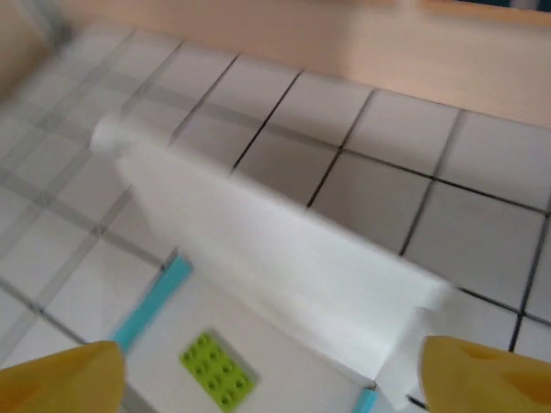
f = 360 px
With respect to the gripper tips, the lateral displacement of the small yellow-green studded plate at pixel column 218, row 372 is 3.9 centimeters left.
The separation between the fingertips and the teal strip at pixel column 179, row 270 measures 26.7 centimeters.
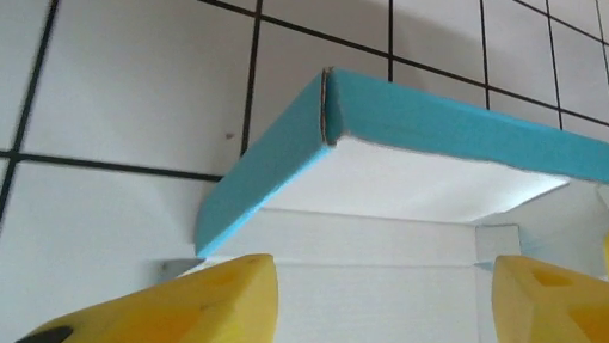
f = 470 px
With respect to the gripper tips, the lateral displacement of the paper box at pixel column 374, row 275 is 0.4 centimeters left.
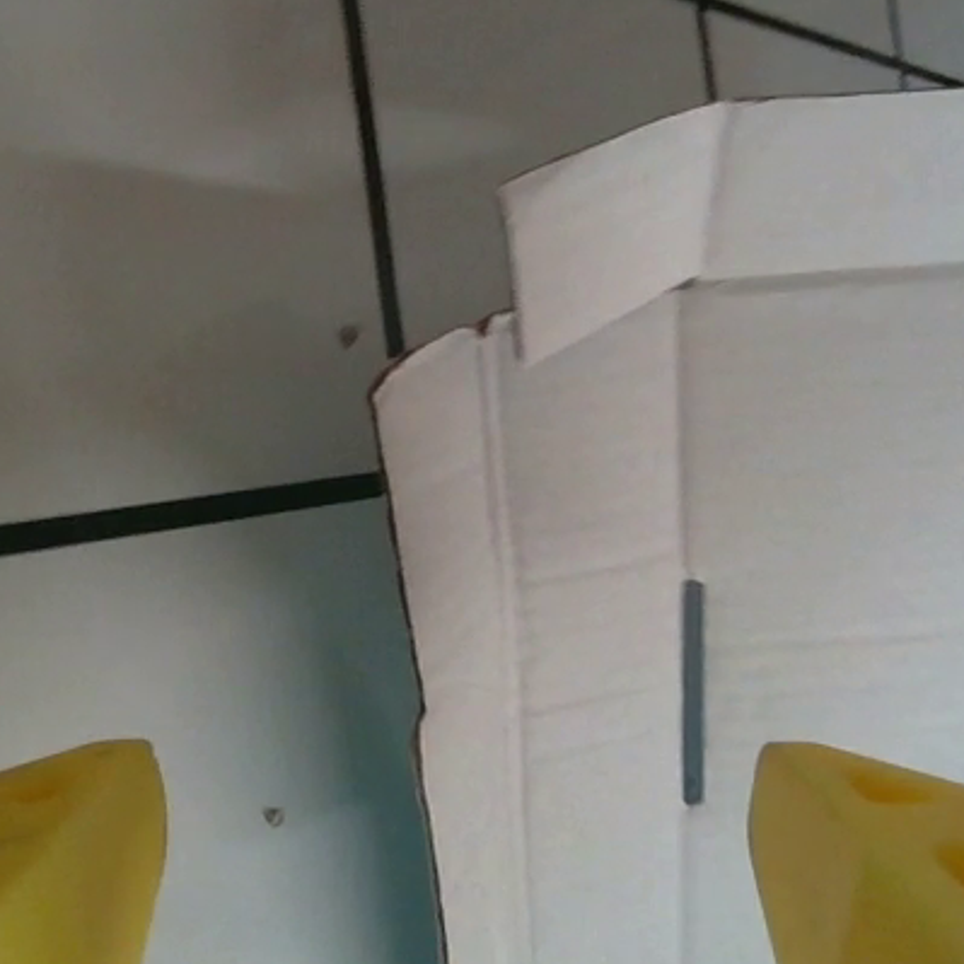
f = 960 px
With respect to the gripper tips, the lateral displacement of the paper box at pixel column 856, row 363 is 5.8 centimeters right.
